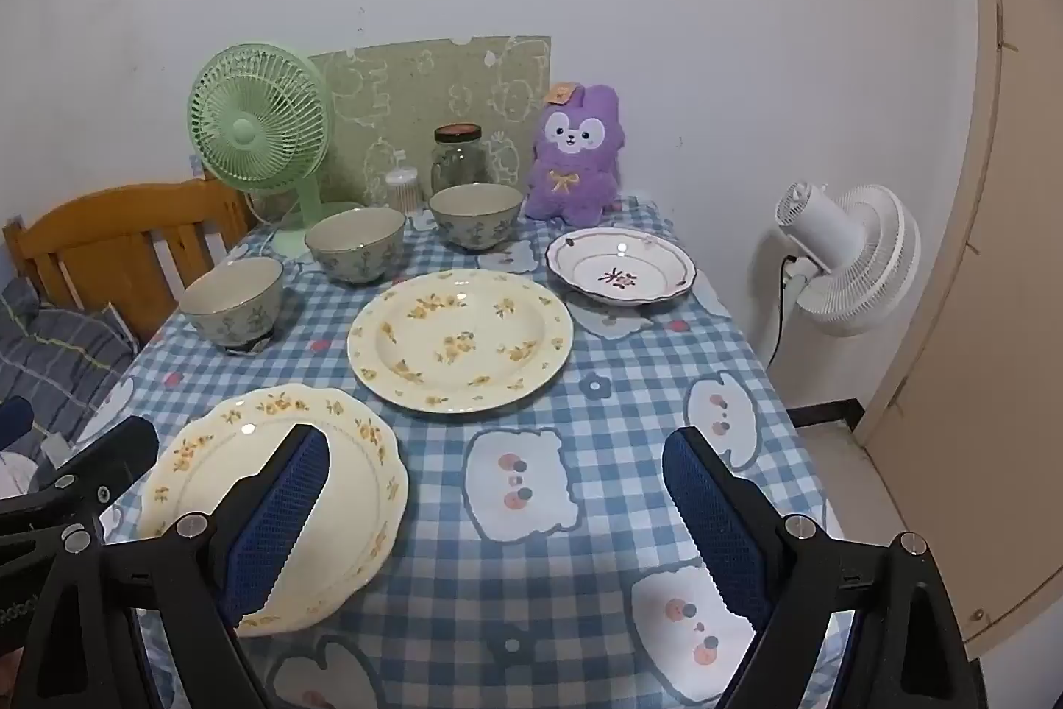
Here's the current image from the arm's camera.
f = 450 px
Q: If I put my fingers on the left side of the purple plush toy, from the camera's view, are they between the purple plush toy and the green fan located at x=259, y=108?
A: yes
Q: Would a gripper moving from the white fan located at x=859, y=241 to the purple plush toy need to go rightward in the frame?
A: no
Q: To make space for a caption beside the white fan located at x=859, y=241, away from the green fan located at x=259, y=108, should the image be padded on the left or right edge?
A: right
